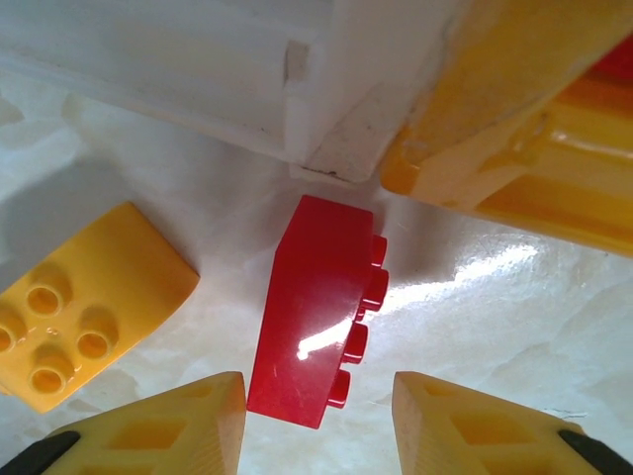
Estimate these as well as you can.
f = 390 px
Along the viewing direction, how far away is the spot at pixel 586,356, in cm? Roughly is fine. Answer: 11
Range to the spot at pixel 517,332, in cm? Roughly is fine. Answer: 11
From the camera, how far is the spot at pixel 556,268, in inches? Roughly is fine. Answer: 4
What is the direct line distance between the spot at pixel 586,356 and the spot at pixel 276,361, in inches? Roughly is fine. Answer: 4
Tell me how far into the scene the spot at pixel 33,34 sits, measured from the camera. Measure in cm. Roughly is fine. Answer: 5
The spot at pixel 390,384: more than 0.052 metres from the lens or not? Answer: Yes.
